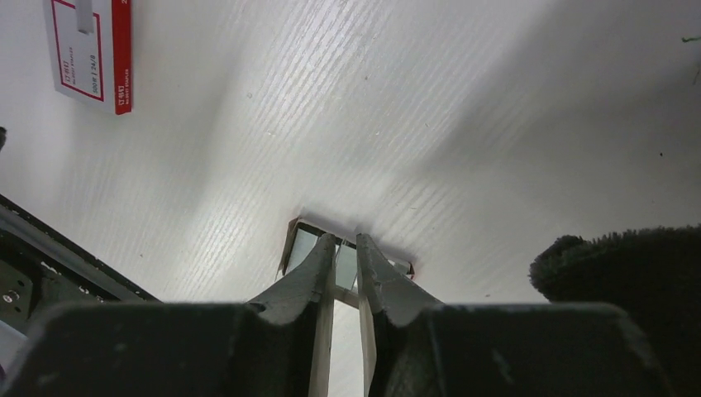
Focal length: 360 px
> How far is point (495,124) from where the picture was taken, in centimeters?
15.4cm
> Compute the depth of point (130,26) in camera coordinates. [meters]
0.175m
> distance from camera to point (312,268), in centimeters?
10.1cm
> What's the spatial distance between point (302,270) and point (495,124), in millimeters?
107mm
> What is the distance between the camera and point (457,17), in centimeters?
14.0cm
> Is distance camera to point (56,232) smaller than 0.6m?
yes
